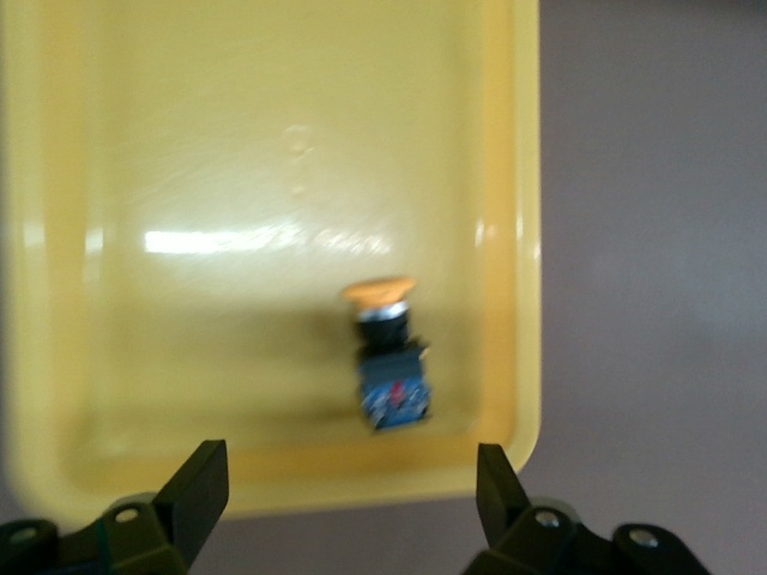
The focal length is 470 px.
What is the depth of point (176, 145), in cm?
25.0
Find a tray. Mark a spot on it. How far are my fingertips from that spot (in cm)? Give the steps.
Where the fingertips would meet: at (356, 458), depth: about 16.4 cm
Tray: at (145, 157), depth: about 24.8 cm
Forward = object depth - fingertip depth = 24.8 - 16.4 = 8.4 cm
Right of the fingertips: about -11.9 cm
Down from the fingertips: about -13.1 cm
Distance = sqrt(forward^2 + right^2 + down^2) = sqrt(8.4^2 + (-11.9)^2 + (-13.1)^2) = 19.6 cm
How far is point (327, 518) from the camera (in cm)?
26.9
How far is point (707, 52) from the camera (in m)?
0.306
